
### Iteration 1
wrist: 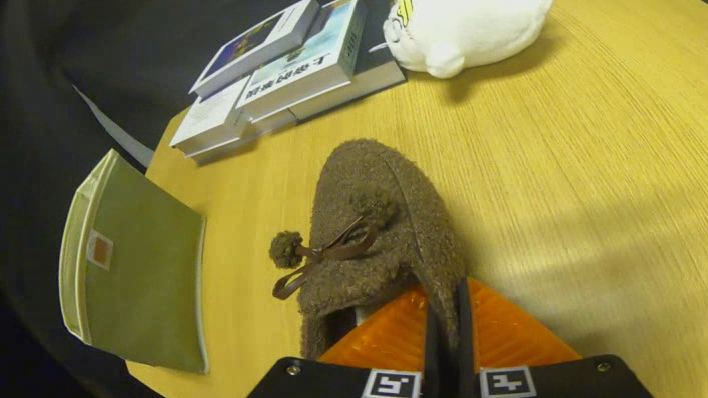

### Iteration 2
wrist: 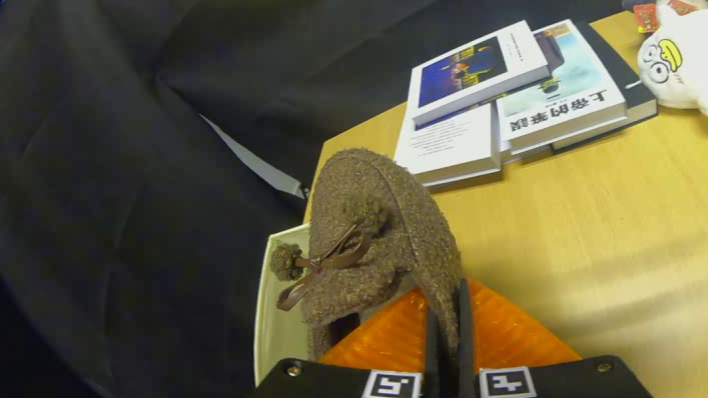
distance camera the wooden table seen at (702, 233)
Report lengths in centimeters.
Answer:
19.5cm
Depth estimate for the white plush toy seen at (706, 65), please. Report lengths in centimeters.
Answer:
17.2cm
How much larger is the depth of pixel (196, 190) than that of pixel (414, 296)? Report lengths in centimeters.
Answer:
77.1cm
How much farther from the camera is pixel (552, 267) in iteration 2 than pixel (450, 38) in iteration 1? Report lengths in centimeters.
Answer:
5.1cm
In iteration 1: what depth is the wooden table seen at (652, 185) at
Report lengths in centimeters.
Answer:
16.9cm
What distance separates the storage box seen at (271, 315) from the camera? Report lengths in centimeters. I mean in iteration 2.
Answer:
38.4cm
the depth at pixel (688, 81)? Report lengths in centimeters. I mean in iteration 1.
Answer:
16.9cm
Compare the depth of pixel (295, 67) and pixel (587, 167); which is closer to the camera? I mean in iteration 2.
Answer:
pixel (587, 167)
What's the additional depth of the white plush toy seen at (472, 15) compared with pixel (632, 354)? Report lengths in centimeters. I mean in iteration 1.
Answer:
11.3cm
